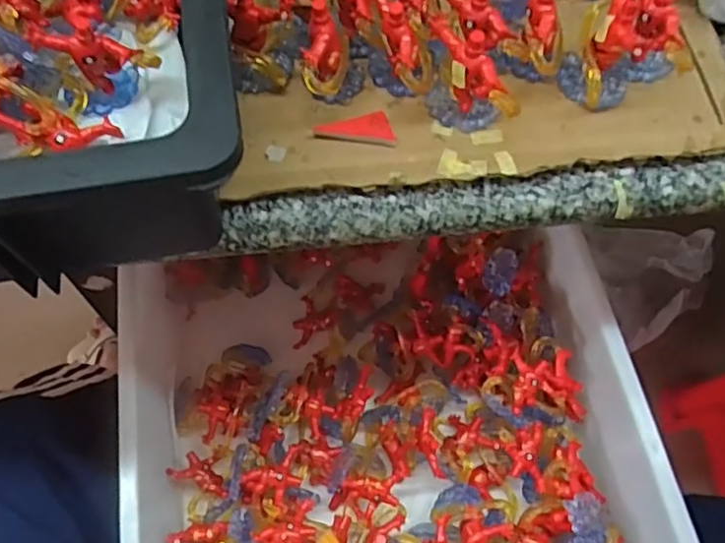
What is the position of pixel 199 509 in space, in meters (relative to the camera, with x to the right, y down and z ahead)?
(-0.121, 0.176, 0.469)

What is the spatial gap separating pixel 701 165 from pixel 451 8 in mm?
152

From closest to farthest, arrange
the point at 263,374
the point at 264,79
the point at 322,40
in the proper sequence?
1. the point at 322,40
2. the point at 264,79
3. the point at 263,374

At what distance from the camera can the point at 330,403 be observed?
0.503m

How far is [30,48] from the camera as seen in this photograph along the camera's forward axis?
285mm

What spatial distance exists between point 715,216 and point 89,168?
3.716 feet

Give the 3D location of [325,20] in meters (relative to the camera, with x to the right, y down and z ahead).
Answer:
(-0.018, -0.122, 0.311)

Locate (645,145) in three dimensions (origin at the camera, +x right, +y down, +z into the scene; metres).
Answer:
(0.142, -0.064, 0.333)

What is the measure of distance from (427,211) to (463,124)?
0.166 feet

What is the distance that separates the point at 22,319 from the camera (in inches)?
43.95

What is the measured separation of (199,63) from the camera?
0.744 ft

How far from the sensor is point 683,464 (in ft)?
3.169

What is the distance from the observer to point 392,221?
0.323m

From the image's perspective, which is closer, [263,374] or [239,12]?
[239,12]

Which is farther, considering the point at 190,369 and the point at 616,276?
the point at 616,276

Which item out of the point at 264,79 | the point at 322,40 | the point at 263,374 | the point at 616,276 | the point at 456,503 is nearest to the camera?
the point at 322,40

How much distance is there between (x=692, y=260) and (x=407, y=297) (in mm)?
767

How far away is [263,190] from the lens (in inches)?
12.55

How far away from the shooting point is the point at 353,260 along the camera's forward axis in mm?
563

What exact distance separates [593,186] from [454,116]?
0.079m

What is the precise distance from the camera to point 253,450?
47.7 cm

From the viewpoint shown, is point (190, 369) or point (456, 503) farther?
point (190, 369)

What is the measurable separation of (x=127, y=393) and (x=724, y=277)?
98.4 centimetres
